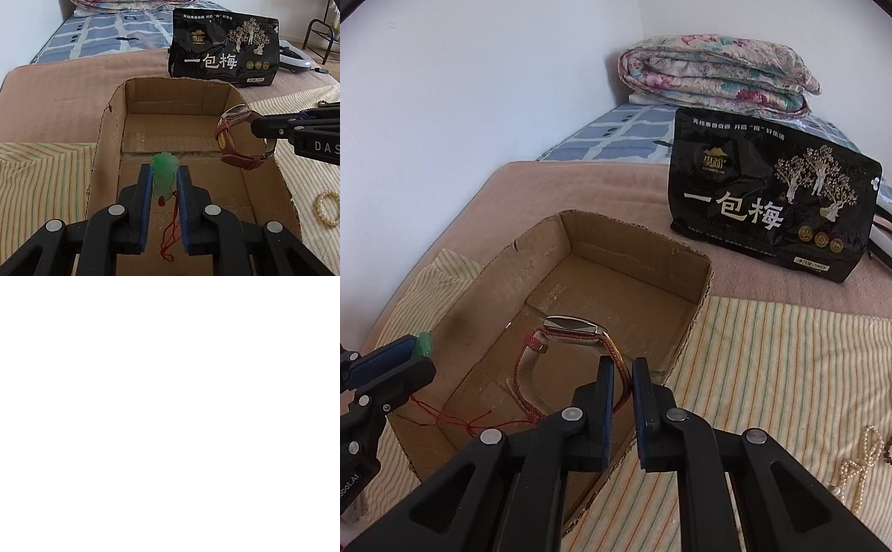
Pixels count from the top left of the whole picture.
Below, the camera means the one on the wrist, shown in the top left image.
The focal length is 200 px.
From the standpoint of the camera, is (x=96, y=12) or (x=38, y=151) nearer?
(x=38, y=151)

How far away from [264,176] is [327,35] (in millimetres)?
2110

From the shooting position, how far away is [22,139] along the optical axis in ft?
0.852

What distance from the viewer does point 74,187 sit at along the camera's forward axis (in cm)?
21.8

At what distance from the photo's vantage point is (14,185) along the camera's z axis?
0.203m

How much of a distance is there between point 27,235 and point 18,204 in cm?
4.4

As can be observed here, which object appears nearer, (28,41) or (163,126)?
(163,126)

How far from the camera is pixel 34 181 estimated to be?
0.214 m

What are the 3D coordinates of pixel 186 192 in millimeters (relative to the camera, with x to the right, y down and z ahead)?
(8, 25, 92)

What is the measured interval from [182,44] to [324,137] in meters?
0.302

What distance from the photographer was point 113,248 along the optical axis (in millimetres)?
65

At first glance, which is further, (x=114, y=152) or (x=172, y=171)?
(x=114, y=152)

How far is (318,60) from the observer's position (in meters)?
1.482

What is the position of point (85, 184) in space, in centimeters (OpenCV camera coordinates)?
(-9.9, 5.7, 22.2)

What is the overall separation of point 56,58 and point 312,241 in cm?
69.4

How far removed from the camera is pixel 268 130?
0.539 ft

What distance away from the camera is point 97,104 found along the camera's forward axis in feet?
1.093

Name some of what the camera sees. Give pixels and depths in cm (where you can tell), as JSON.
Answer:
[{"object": "open cardboard box", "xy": [109, 123], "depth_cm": 23.1}, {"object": "black snack bag", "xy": [223, 57], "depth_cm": 36.4}, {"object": "pearl bracelet", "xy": [330, 208]}, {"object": "green jade pendant", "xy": [165, 173], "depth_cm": 12.3}, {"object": "red cord", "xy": [169, 234]}]
